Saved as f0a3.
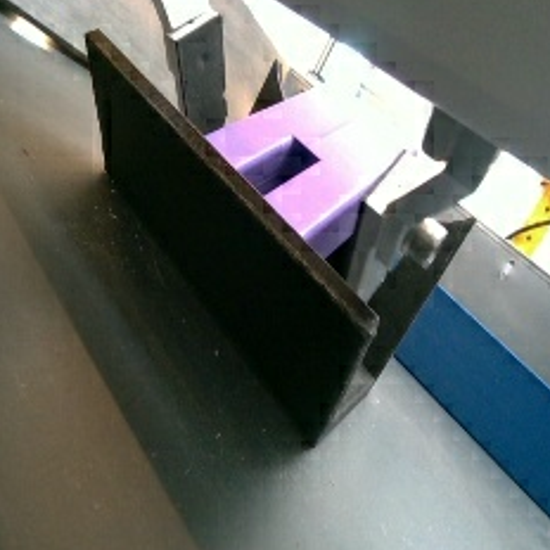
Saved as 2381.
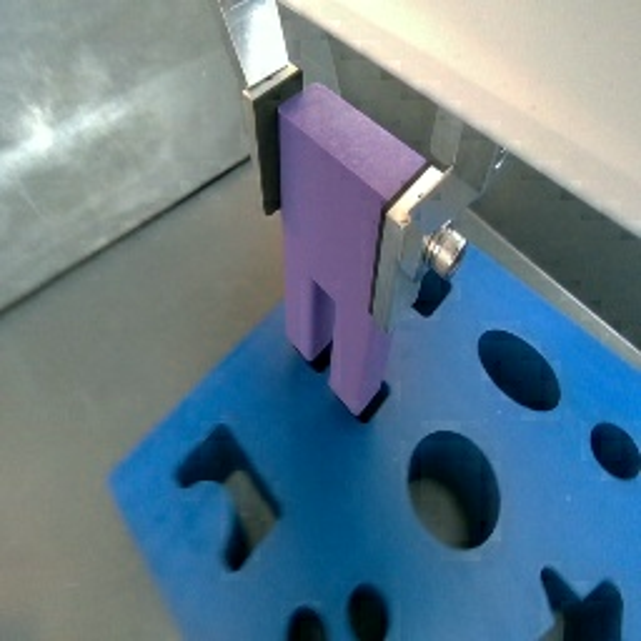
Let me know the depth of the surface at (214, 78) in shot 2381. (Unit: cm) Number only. 36.7
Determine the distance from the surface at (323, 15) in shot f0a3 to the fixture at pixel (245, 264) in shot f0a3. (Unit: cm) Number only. 4.9
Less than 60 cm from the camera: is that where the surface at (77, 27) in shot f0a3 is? yep
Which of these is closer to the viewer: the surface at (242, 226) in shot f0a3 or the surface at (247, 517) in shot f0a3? surface at (247, 517) in shot f0a3
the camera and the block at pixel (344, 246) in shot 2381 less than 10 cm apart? nope
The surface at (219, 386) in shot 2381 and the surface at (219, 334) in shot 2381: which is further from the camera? surface at (219, 334) in shot 2381
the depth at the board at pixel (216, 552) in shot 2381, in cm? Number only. 17.4
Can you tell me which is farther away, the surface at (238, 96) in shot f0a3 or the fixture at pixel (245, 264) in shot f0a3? surface at (238, 96) in shot f0a3
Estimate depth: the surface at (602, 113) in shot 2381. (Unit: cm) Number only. 6.0
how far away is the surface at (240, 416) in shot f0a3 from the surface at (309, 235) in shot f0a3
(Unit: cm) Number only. 5.2
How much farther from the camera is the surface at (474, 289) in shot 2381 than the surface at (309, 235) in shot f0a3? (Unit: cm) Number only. 11.2
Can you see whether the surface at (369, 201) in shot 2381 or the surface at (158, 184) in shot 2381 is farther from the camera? surface at (158, 184) in shot 2381
